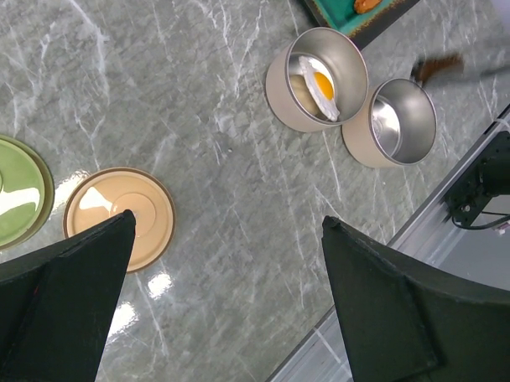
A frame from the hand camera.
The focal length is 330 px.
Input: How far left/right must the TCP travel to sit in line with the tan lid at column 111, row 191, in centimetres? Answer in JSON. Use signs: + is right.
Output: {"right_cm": -13.1}
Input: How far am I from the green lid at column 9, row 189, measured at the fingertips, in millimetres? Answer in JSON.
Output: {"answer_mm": 268}
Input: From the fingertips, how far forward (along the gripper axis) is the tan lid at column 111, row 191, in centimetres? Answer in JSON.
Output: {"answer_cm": 12.9}
